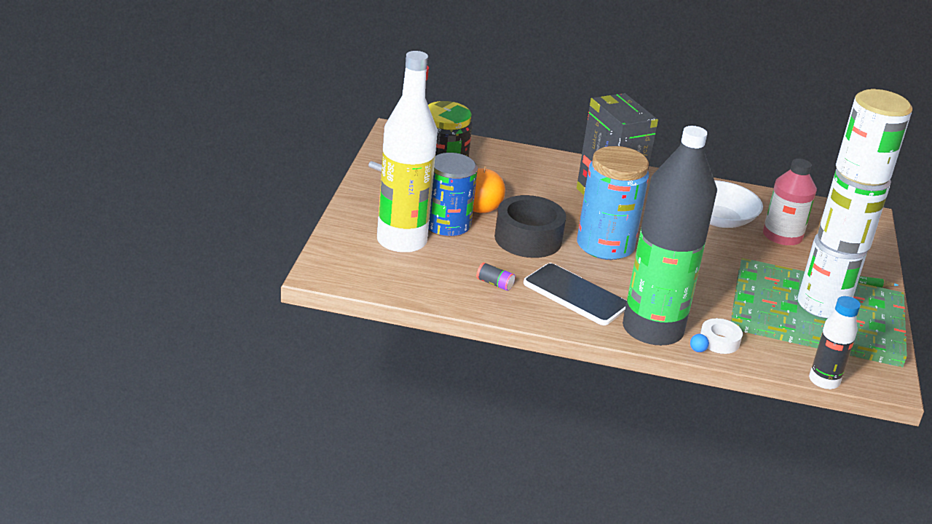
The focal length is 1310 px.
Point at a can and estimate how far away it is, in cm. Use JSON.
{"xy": [851, 215], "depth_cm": 177.9}
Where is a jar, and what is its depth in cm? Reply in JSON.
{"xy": [613, 202], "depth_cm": 192.7}
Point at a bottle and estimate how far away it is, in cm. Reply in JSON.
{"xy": [408, 164], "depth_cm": 187.2}
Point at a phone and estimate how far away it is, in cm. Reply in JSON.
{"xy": [577, 293], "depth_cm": 189.0}
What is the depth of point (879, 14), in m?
4.72
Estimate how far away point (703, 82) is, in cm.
408.3
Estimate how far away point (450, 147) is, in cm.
213.1
